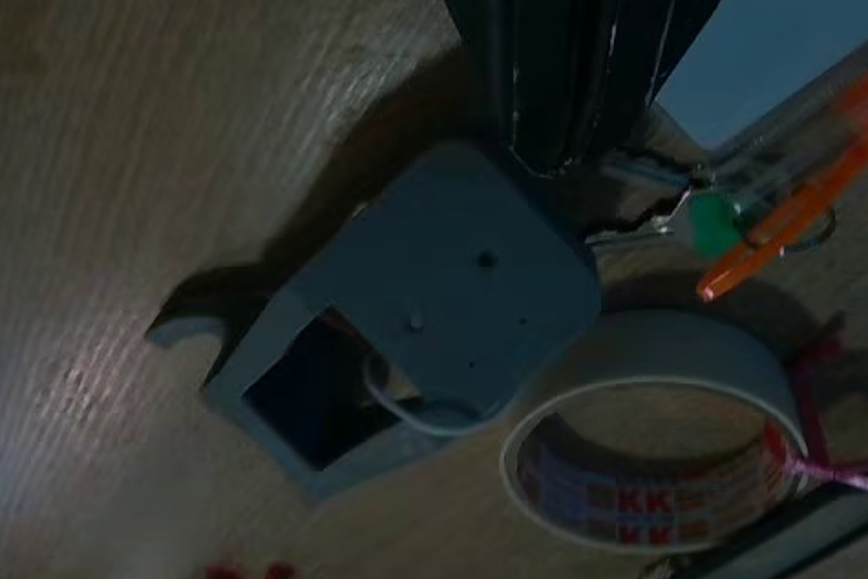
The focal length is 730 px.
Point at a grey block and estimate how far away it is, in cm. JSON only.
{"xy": [428, 294], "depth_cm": 17.2}
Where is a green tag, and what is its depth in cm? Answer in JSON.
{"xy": [713, 225], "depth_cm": 17.9}
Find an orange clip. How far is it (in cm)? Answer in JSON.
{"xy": [865, 148], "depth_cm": 15.9}
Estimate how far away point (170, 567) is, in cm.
35.8
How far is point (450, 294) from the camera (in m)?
0.171
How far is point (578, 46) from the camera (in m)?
0.073
